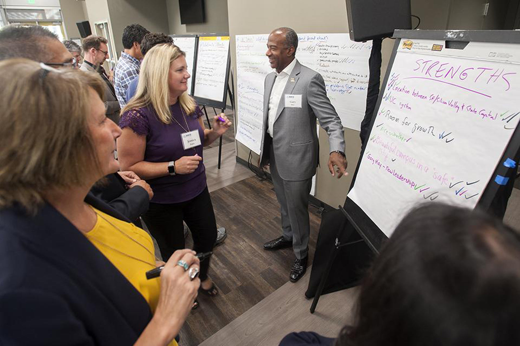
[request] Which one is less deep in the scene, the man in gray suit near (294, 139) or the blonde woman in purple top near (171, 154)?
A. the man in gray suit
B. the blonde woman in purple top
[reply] B.
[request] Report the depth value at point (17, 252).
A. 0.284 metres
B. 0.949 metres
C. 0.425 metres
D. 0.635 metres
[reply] B.
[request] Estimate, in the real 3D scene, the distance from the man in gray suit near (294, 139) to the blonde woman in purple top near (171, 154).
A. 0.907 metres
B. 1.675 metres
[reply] A.
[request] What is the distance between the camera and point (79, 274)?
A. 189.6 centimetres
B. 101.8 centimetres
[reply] B.
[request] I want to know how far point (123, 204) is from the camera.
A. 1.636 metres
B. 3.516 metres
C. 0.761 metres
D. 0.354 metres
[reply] A.
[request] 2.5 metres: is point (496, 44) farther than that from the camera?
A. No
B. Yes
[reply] A.
